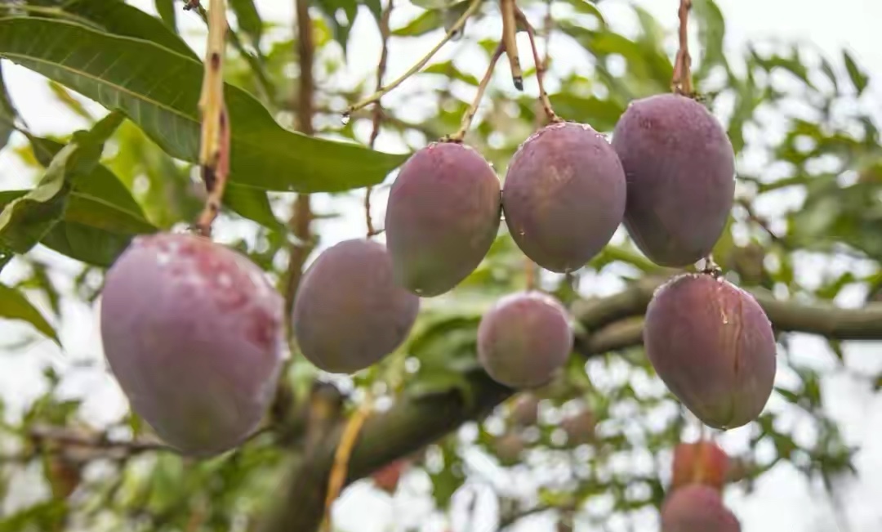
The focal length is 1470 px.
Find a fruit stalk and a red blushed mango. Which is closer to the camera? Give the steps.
Fruit stalk: pixel (540, 63), depth ≈ 87.4 cm
Red blushed mango: pixel (192, 339), depth ≈ 65.5 cm
Comparison: 65.5 < 87.4
Answer: red blushed mango
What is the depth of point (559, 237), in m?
0.812
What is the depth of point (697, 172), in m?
0.838
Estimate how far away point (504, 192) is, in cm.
83.7
